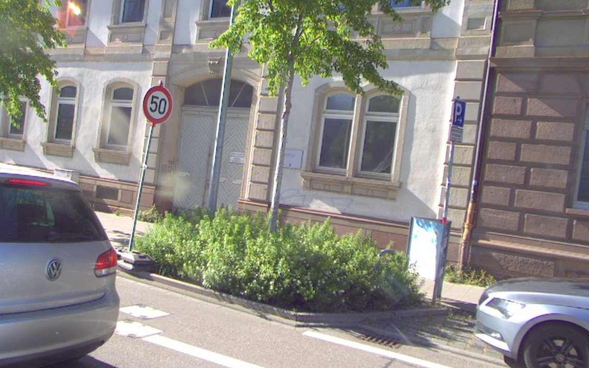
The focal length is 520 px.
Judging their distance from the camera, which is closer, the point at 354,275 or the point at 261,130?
the point at 354,275

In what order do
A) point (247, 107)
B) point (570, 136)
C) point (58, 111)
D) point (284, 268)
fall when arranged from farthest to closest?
point (58, 111) → point (247, 107) → point (570, 136) → point (284, 268)

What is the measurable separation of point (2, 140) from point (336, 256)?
14943 mm

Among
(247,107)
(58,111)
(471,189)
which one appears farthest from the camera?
(58,111)

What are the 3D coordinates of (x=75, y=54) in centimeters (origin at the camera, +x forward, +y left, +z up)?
(1604, 696, 396)

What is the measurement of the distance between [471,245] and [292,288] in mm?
5262

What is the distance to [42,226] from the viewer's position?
2.93m

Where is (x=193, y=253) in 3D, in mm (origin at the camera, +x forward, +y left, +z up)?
(7685, 1509, -1002)

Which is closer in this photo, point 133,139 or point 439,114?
point 439,114

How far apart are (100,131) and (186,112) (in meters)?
2.94

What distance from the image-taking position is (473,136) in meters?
11.1

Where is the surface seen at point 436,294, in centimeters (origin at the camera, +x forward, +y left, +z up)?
(928, -240, -182)

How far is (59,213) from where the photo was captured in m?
3.31

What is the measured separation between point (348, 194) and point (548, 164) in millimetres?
3985

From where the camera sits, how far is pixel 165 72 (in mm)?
14507

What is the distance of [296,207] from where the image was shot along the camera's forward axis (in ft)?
41.8

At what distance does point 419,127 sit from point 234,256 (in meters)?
5.95

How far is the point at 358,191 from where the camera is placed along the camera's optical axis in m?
12.1

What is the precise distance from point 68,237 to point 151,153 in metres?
11.7

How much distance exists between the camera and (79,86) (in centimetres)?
1598

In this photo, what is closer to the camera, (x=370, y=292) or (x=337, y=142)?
(x=370, y=292)

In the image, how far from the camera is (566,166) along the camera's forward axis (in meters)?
10.5

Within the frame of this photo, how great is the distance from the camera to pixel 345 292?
7055 mm
